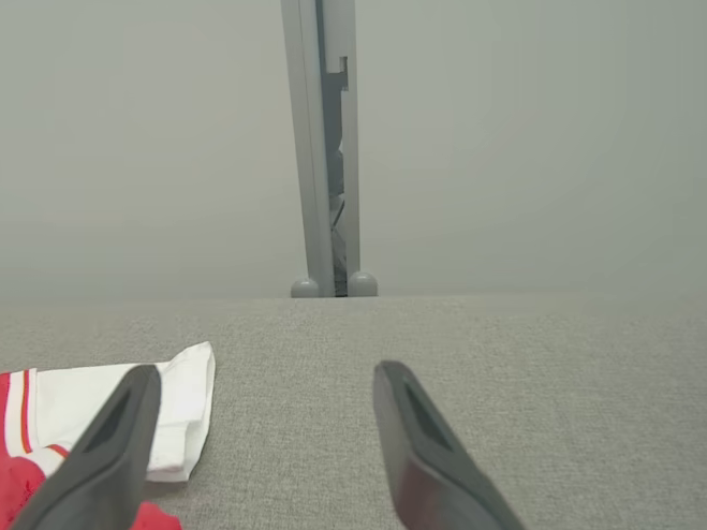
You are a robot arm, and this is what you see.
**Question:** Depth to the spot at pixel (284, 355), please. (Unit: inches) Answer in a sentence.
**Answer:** Seen from the camera, the spot at pixel (284, 355) lies at a depth of 12.8 in.

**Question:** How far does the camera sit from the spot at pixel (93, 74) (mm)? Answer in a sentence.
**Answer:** From the lens, the spot at pixel (93, 74) is about 581 mm away.

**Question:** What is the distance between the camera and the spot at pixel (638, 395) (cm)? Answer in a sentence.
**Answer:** From where the picture was taken, the spot at pixel (638, 395) is about 28.8 cm away.

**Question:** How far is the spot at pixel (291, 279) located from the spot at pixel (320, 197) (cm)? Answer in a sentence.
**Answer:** The actual distance between the spot at pixel (291, 279) and the spot at pixel (320, 197) is close to 11.3 cm.

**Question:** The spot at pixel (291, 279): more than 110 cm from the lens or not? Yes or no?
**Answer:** No

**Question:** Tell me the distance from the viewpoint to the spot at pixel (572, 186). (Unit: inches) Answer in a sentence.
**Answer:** The estimated depth of the spot at pixel (572, 186) from the camera is 25.5 in.

